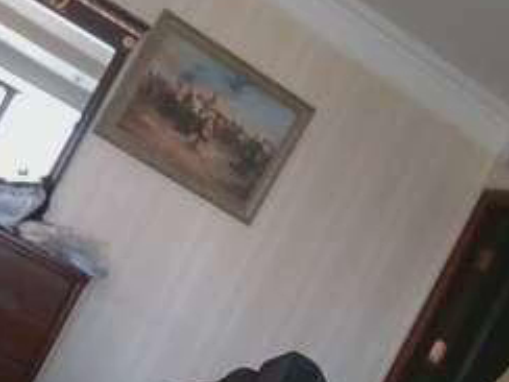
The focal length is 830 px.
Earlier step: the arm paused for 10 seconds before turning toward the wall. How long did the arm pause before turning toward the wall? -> 10 seconds
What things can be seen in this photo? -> A framed painting, a mirror, wooden furniture, clear plastic, a dark wood-framed panel and a black object
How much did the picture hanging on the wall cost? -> The photo can't show what it cost.
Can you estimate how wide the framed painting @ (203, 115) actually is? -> Probably around 2.7 feet.
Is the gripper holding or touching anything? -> Nothing that can be seen
